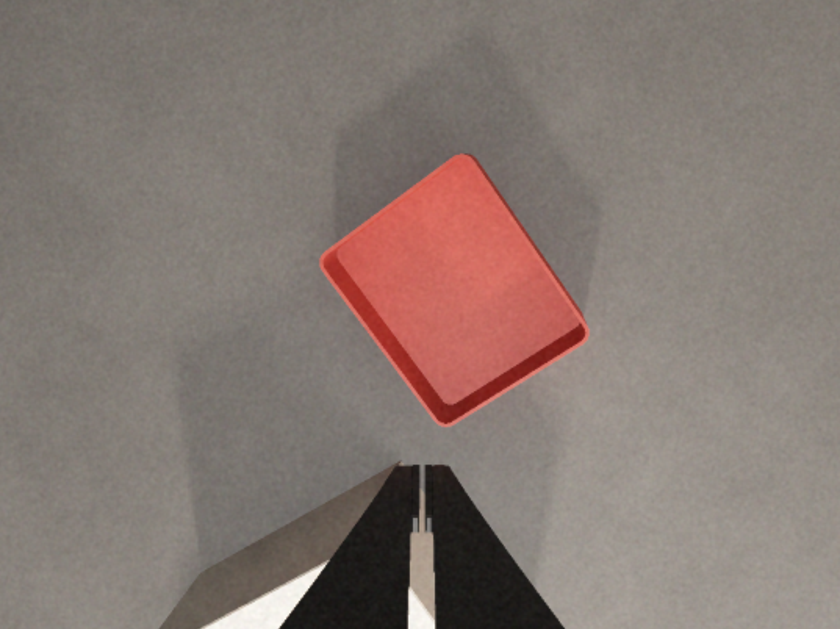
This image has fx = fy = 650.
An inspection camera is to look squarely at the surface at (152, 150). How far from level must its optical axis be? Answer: approx. 90°
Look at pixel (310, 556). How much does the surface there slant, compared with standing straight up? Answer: approx. 0°
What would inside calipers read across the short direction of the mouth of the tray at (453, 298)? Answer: approx. 9 centimeters
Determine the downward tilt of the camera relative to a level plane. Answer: approx. 73°
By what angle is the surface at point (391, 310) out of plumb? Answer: approx. 90°
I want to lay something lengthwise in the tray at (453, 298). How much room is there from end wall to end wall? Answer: approx. 10 centimeters
